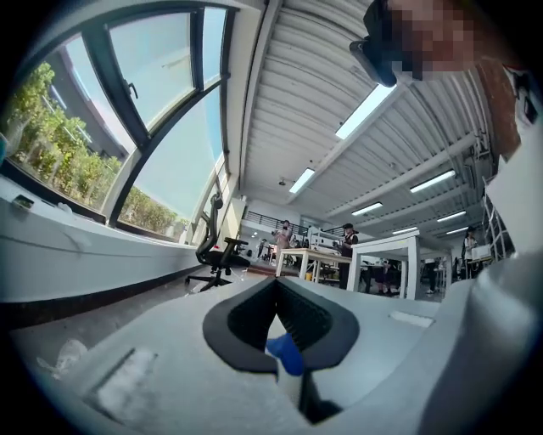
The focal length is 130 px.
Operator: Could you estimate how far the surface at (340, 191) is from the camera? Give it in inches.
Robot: Maybe 146.1 in.
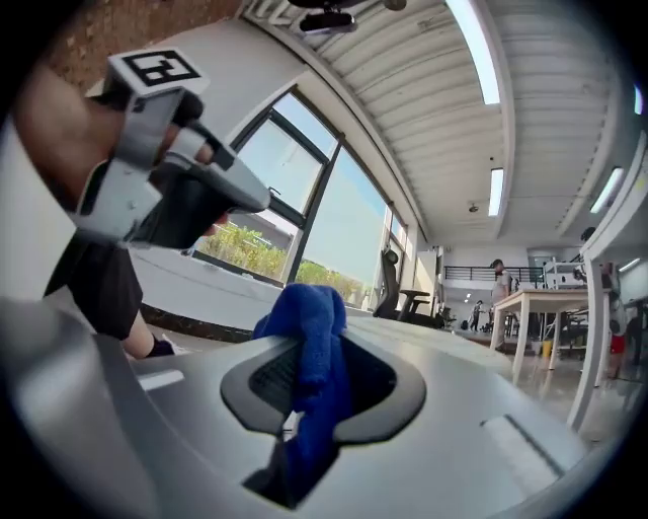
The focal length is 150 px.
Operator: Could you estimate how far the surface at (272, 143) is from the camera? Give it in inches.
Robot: Maybe 48.3 in.
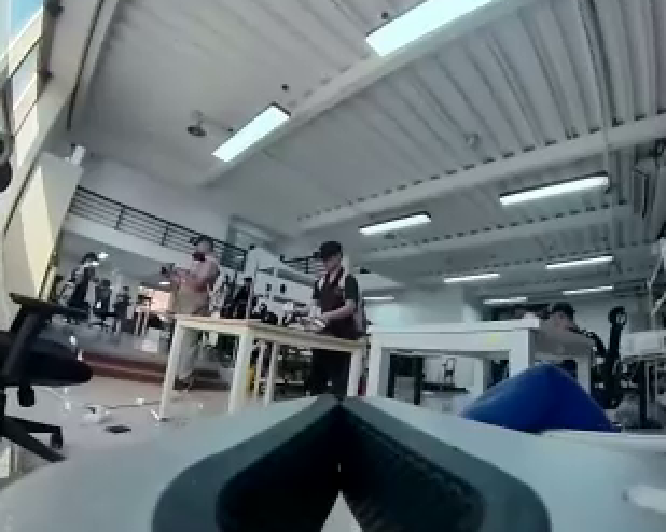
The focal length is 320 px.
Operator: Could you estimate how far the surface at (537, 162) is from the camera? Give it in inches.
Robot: Maybe 116.7 in.
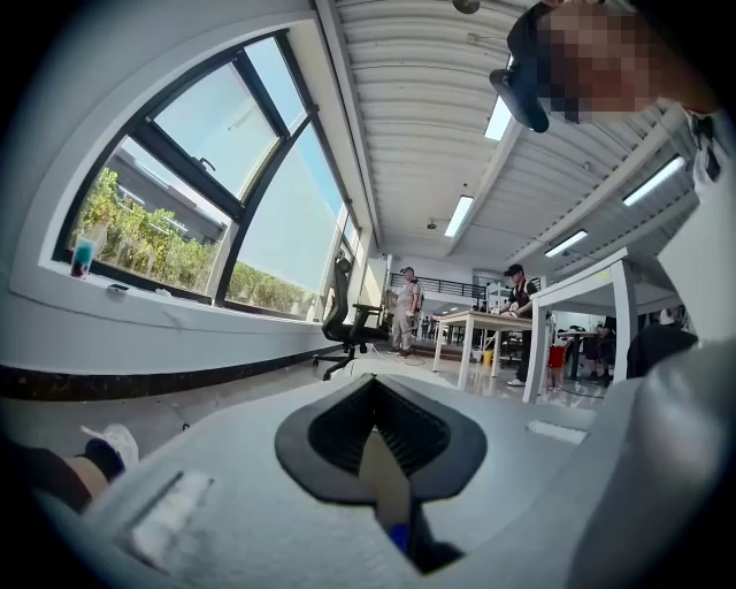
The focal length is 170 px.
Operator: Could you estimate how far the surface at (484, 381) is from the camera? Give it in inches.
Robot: Maybe 69.2 in.
